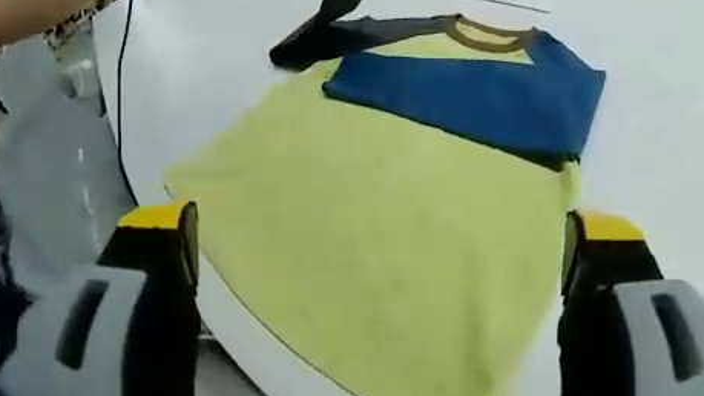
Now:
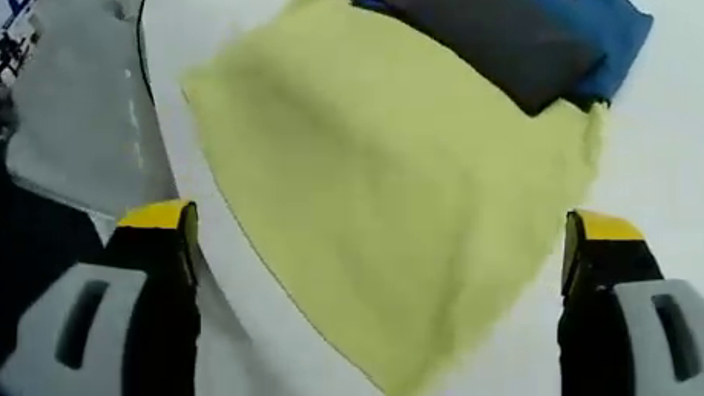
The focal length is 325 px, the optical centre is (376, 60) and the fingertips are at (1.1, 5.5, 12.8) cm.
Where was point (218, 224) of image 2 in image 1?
[223, 306]
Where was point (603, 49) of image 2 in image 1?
[564, 111]
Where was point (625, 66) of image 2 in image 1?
[586, 124]
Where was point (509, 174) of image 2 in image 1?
[503, 231]
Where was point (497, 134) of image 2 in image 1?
[486, 195]
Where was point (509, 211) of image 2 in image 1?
[510, 263]
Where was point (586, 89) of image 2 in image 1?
[556, 149]
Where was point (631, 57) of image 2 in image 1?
[590, 115]
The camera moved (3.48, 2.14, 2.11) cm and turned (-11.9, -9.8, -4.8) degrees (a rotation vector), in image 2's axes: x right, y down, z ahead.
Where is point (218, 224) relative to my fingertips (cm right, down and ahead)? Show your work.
Match in image 1: (223, 306)
Lens distortion: too large to triangulate
Estimated depth ~ 20.1 cm
Right of the camera ~ -11.9 cm
Down from the camera ~ 12.4 cm
Offset = (right, down, depth) - fingertips = (-11.9, 12.4, 20.1) - (1.1, 5.5, 12.8) = (-13.0, 6.9, 7.3) cm
Would the fingertips close on that exact spot? no
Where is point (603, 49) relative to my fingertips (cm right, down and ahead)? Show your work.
Match in image 1: (564, 111)
Lens distortion: too large to triangulate
Estimated depth ~ 23.0 cm
Right of the camera ~ 19.6 cm
Down from the camera ~ -0.9 cm
Offset = (right, down, depth) - fingertips = (19.6, -0.9, 23.0) - (1.1, 5.5, 12.8) = (18.5, -6.4, 10.2) cm
Would the fingertips close on that exact spot? no
